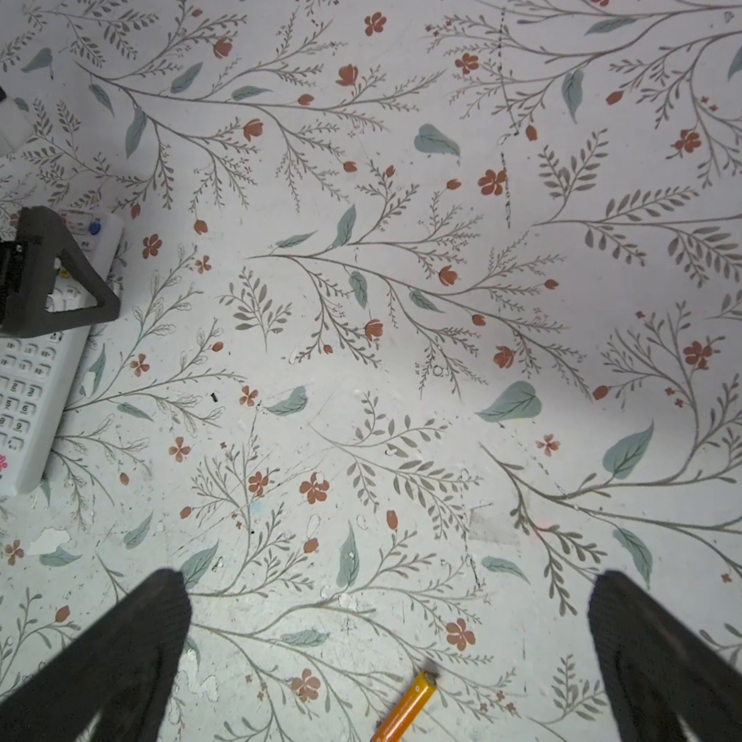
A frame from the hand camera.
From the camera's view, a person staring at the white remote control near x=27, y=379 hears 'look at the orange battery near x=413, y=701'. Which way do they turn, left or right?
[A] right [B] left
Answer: A
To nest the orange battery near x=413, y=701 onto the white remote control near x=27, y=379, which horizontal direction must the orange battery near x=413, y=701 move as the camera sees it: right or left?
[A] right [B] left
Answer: B
